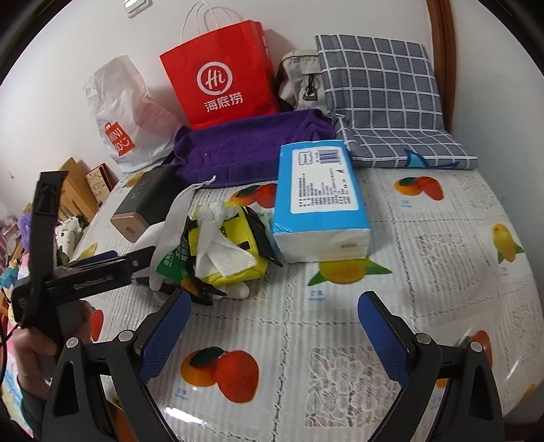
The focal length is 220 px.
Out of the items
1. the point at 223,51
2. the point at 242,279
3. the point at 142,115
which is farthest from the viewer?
the point at 142,115

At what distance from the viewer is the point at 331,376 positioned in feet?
0.464

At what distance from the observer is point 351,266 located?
21.0cm

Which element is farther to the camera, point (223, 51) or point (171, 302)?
point (223, 51)

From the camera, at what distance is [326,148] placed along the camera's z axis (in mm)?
259

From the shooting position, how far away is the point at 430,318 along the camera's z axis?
5.80 inches

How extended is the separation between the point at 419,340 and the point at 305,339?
0.131 meters

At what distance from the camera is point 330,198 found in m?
0.201

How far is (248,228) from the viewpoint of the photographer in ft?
0.734

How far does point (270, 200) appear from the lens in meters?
0.305

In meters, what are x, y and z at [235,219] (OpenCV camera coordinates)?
(-0.040, -0.002, 0.233)

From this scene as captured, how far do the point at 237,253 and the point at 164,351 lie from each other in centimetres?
12.4

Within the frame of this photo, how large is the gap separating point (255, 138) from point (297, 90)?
150 millimetres

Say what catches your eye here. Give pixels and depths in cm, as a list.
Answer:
- blue tissue pack (319, 201): 20.1 cm

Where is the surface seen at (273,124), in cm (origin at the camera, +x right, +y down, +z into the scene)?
(0.4, -22.0, 45.7)

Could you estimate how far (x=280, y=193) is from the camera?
0.223 m

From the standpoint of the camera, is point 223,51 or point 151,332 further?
point 223,51

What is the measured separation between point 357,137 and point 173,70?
439mm
